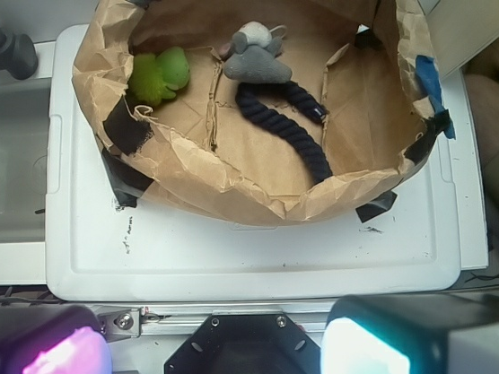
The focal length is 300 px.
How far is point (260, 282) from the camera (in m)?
0.28
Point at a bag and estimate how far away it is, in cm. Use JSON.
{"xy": [188, 154], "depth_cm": 17.9}
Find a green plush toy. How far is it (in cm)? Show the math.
Position in the image: (159, 76)
Opposite edges: (153, 53), (163, 99)
Apparent span = √((163 - 153)² + (99 - 53)²) = 47 px
Real span ≈ 4.3 cm
Distance = focal length · real span / apparent span = 300 · 4.3 / 47 = 27.4 cm
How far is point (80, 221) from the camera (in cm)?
29.5
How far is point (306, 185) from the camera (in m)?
0.29
